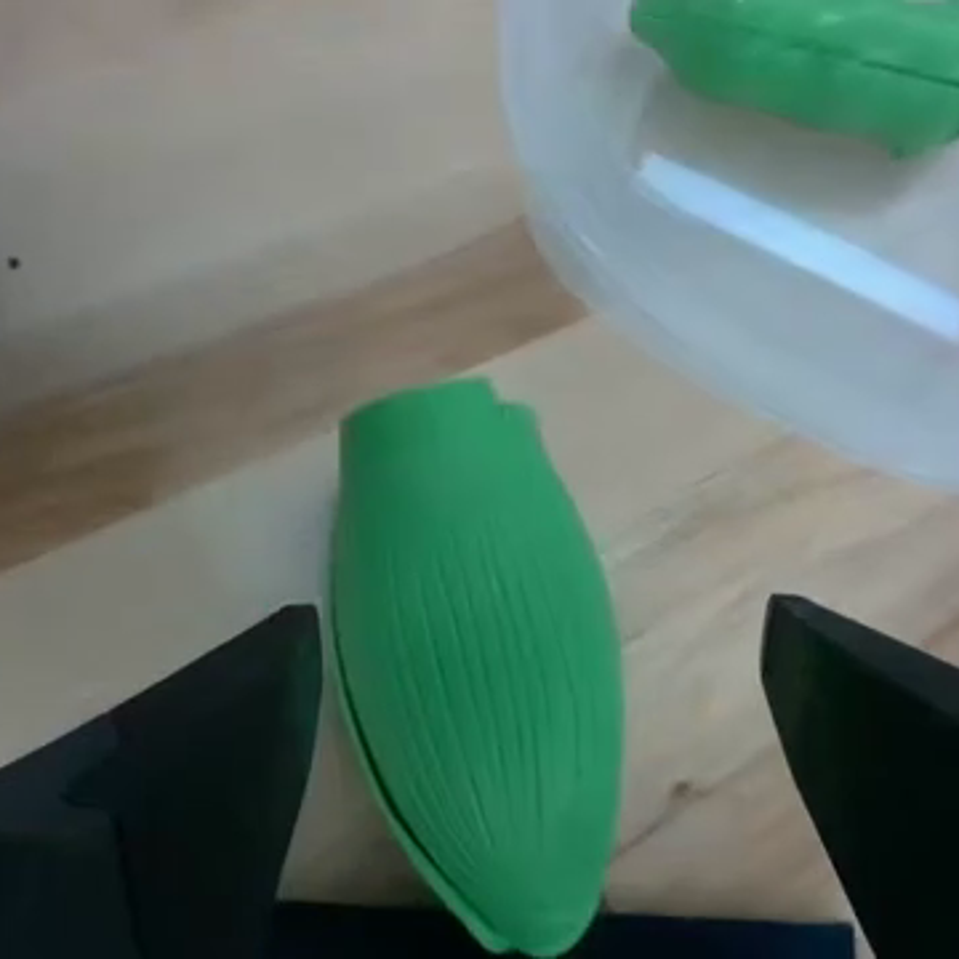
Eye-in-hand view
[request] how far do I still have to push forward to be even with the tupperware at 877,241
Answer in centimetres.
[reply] 12.5 cm
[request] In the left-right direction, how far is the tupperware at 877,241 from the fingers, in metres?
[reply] right 0.093 m
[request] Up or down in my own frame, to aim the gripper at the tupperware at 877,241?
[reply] up
